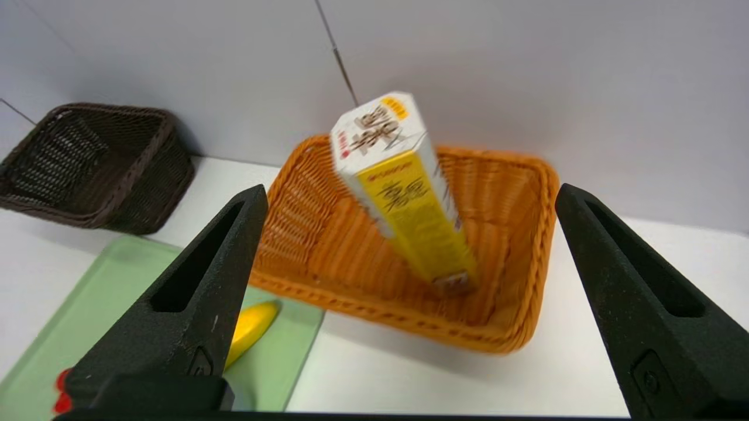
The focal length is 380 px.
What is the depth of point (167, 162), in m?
0.545
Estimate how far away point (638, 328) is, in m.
0.078
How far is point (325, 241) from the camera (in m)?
0.472
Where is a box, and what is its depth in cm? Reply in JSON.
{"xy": [386, 164], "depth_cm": 22.3}
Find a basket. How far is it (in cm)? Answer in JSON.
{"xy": [97, 173], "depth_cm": 67.3}
